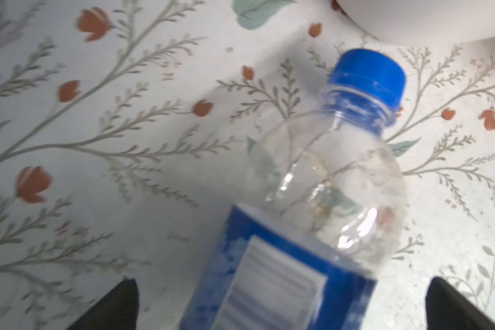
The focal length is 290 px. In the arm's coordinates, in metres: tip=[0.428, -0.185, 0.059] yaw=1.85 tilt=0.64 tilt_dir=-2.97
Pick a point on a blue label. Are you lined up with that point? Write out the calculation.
Blue label: at (273, 317)
Going straight down, the gripper lands at: (278, 298)
Error right in the image ≈ -0.002 m
Error up in the image ≈ 0.000 m
Image right, in the arm's axes = (cos(yaw), sin(yaw)) = (cos(1.85), sin(1.85)) = (-0.276, 0.961)
Image up, in the arm's axes = (-sin(yaw), cos(yaw)) = (-0.961, -0.276)
Move = error right × image right + error up × image up = -0.002 × (-0.276, 0.961) + 0.000 × (-0.961, -0.276) = (0.001, -0.002) m
Goal = tip + move = (0.428, -0.185) + (0.001, -0.002) = (0.429, -0.187) m
Distance to move = √(0.001² + (-0.002)²) = 0.002 m
Lined up (within 0.02 m)? 0.002 < 0.02, so yes
